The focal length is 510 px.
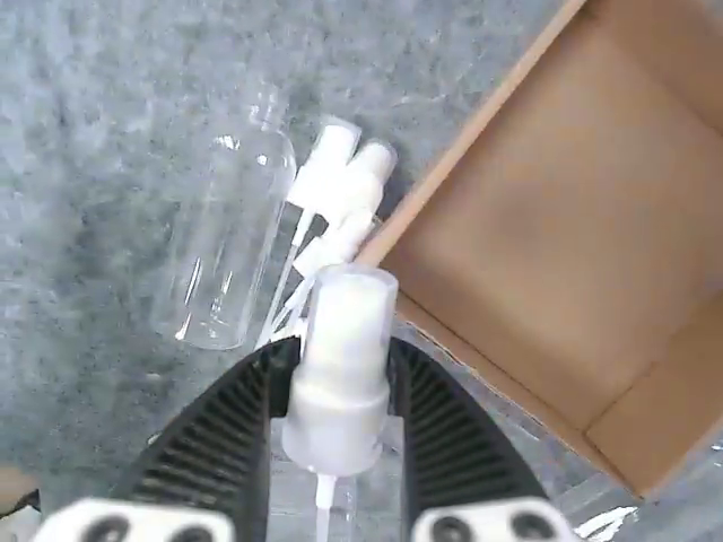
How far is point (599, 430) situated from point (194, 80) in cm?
26.1

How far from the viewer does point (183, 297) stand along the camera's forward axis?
0.254 meters

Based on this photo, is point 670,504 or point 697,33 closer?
point 697,33

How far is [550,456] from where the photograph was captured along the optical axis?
0.259m

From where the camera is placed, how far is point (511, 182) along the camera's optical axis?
250 millimetres

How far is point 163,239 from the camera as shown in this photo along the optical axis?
24.9cm

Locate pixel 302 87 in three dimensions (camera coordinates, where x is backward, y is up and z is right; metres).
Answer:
(-0.240, 0.087, -0.033)

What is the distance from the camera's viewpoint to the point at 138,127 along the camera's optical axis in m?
0.242

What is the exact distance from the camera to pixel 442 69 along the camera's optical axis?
241 millimetres

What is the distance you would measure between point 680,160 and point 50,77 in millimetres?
304

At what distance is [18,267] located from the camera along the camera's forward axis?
0.253 m

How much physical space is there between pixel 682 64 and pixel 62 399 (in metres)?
0.337

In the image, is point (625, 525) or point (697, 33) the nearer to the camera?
point (697, 33)

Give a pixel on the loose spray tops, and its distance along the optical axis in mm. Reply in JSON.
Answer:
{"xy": [346, 181], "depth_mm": 241}

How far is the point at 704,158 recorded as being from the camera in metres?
0.249

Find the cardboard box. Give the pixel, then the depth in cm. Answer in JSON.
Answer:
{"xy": [542, 226], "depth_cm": 25.3}

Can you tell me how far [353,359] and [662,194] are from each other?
0.681 feet

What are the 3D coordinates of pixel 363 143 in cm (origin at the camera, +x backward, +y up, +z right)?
(-24.3, 6.1, -0.4)

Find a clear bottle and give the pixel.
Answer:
(227,259)
